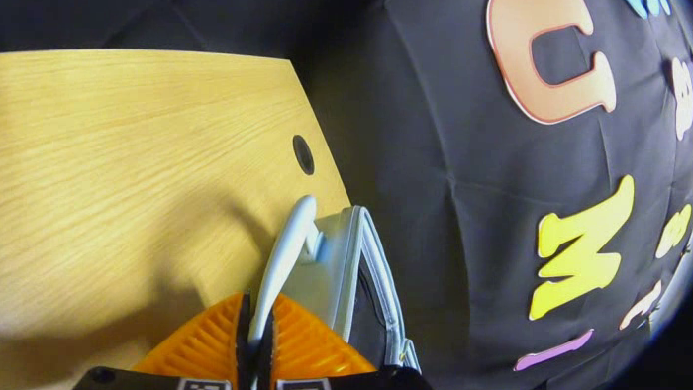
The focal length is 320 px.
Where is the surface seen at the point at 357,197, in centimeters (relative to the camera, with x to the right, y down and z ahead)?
(2.0, 0.5, 53.4)

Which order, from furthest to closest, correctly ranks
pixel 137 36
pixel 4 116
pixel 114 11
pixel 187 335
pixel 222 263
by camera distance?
1. pixel 137 36
2. pixel 114 11
3. pixel 222 263
4. pixel 187 335
5. pixel 4 116

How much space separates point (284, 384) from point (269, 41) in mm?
484

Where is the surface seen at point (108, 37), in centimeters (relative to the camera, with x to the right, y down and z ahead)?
(-37.7, -29.5, 34.1)

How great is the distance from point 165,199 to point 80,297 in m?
0.069

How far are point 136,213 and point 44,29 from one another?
496mm

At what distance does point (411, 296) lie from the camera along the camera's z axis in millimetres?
627

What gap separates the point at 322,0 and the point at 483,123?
0.319 meters

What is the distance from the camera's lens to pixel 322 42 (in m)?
0.412

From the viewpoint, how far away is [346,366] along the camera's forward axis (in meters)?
0.089

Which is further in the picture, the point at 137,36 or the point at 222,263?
the point at 137,36

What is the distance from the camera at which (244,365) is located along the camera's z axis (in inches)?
3.34

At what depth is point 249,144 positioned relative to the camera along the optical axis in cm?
23.1

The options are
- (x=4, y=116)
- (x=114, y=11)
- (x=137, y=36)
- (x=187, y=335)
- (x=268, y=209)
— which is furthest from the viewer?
(x=137, y=36)

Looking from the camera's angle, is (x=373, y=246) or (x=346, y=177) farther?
(x=346, y=177)

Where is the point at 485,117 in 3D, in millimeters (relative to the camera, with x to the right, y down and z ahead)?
(223, -125, 443)

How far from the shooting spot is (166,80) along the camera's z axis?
0.476 feet

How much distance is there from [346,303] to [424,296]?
0.516m

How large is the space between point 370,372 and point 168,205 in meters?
0.118

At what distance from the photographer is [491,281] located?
58.3 cm

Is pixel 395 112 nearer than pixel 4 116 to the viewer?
No

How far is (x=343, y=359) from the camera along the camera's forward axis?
93 millimetres

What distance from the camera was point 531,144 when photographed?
1.494 feet
